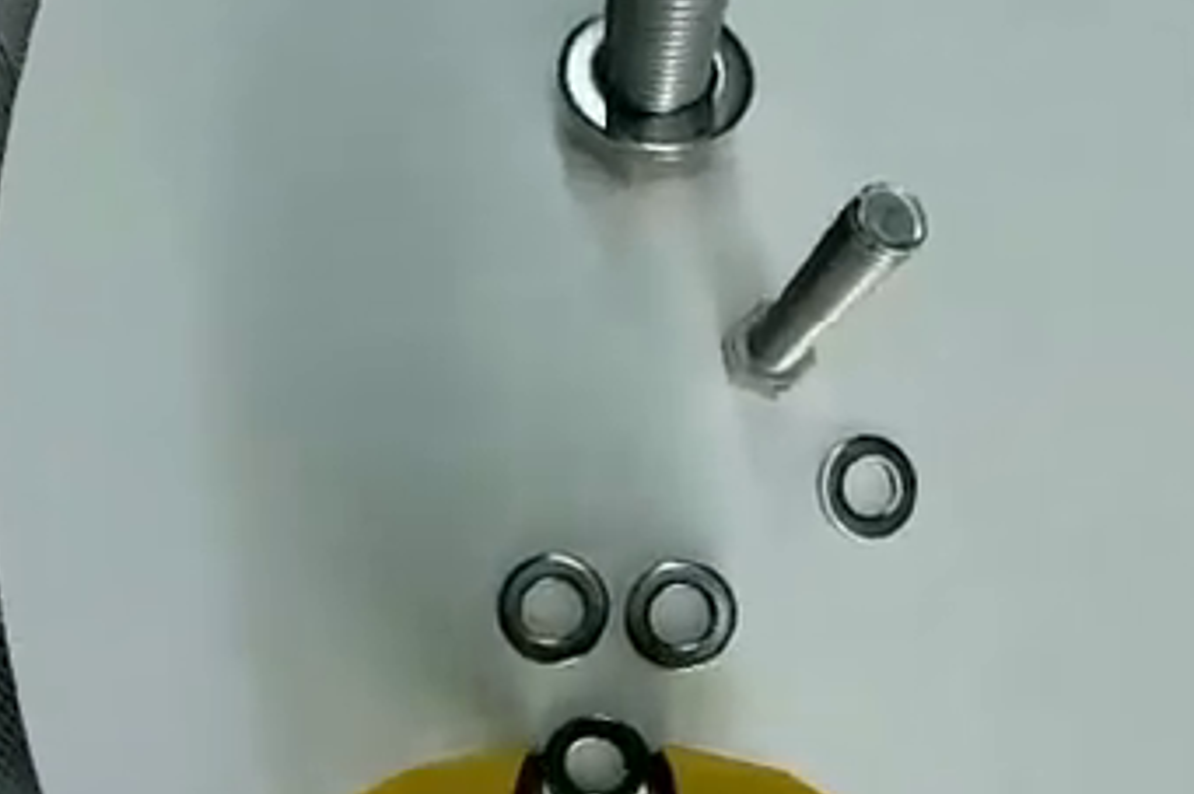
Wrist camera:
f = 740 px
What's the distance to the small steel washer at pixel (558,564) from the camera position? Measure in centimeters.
It's about 13.1 centimeters away.
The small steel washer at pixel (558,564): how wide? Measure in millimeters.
Approximately 20 millimeters.
